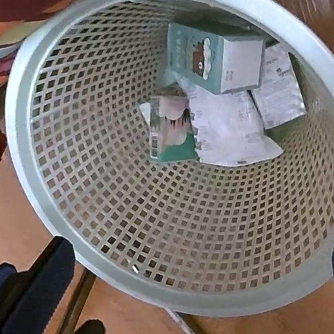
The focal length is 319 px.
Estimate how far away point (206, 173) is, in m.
0.378
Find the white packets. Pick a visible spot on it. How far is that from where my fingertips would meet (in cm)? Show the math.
Where the fingertips would meet: at (207, 237), depth ≈ 12.9 cm
White packets: at (230, 131), depth ≈ 31.9 cm
Forward = object depth - fingertip depth = 31.9 - 12.9 = 19.0 cm
Right of the fingertips ≈ 2.4 cm
Down from the fingertips ≈ -5.5 cm
Distance = sqrt(forward^2 + right^2 + down^2) = sqrt(19.0^2 + 2.4^2 + (-5.5)^2) = 19.9 cm
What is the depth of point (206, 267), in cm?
26.6
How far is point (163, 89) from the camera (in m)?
0.372
